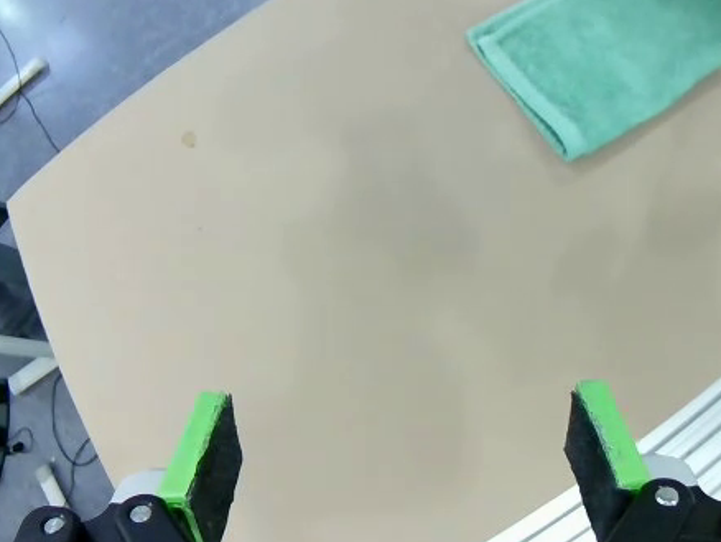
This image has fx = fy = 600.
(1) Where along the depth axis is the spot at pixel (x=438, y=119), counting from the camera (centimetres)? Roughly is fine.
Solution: 57
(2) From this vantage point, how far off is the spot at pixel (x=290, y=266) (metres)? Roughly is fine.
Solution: 0.57
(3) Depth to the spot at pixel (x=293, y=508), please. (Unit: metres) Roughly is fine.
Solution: 0.53
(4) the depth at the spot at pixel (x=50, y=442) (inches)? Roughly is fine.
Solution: 61
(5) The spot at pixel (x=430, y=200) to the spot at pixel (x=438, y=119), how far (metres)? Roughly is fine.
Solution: 0.08
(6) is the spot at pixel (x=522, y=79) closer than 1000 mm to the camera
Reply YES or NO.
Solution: YES
